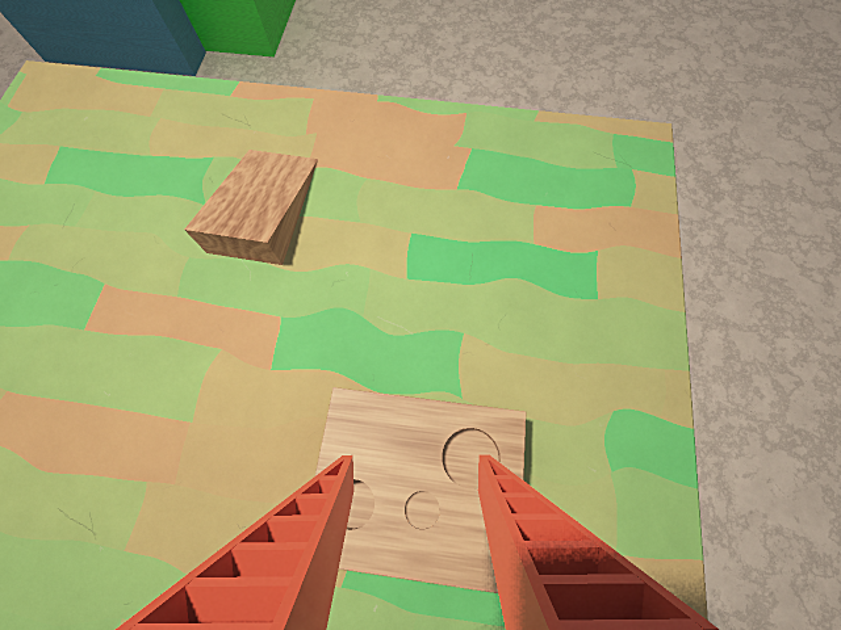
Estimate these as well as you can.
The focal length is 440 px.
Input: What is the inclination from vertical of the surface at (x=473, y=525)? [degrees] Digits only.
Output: 90
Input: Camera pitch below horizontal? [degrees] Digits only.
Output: 69
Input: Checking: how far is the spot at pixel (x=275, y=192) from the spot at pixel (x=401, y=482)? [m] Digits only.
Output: 0.279
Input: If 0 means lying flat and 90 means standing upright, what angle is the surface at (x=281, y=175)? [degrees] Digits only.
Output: 18
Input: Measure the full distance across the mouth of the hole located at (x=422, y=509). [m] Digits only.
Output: 0.024
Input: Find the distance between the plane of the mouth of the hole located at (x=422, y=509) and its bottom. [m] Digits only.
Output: 0.004
